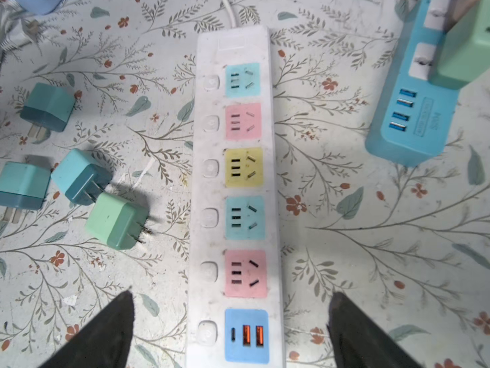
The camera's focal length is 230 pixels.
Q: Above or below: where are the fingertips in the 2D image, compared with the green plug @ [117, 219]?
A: below
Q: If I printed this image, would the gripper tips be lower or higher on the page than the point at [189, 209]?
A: lower
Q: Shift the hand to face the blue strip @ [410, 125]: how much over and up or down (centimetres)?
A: right 15.2 centimetres and up 3.7 centimetres
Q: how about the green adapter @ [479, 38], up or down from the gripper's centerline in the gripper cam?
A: up
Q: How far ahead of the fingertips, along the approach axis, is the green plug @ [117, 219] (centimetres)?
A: about 11.4 centimetres
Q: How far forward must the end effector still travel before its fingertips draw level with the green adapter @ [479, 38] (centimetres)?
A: about 10.8 centimetres
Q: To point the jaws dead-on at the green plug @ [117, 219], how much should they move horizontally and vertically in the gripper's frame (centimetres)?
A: left 10.7 centimetres and down 4.5 centimetres
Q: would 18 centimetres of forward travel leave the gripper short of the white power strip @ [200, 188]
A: nope
